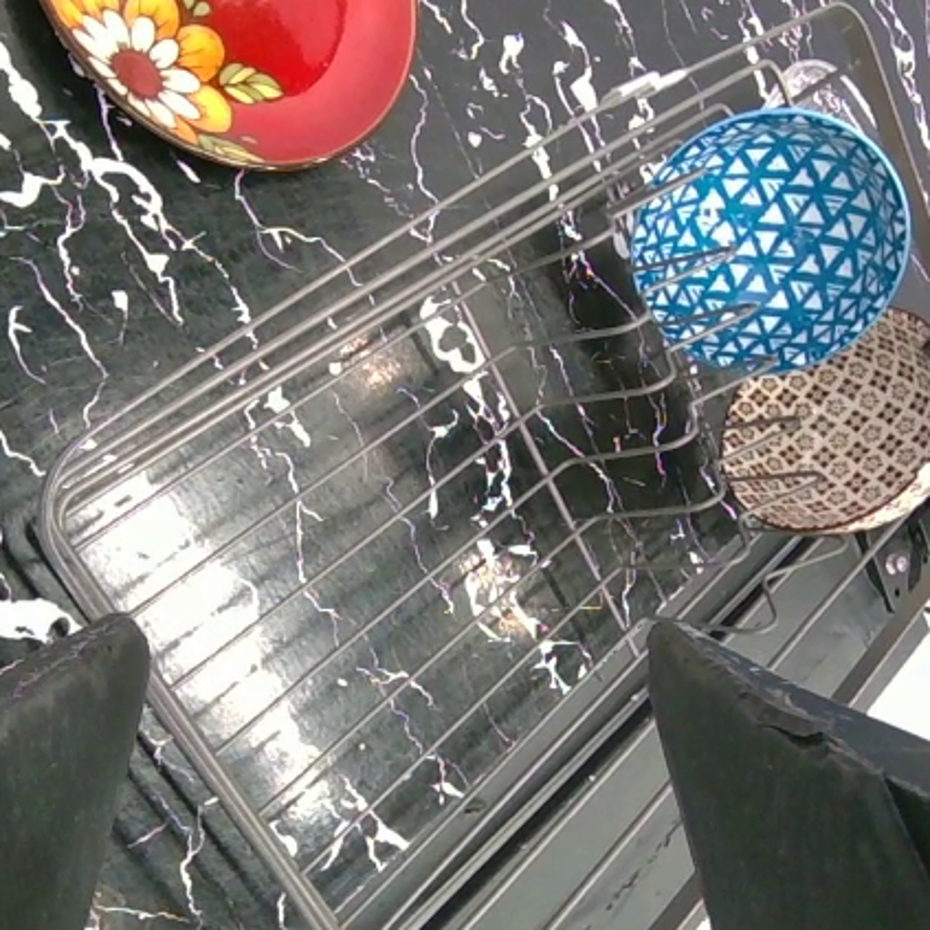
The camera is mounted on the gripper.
Which way should the camera pan to push the beige patterned bowl @ [836, 447] out of the frame as quickly as possible: right or left? Left
Which thirds line would the glossy red bowl @ [273, 80] have to cross the centre of the frame to reach: right or left? Right
Which side of the frame should the arm head for if it wants to touch the blue patterned bowl @ [792, 190]: left or right? Right
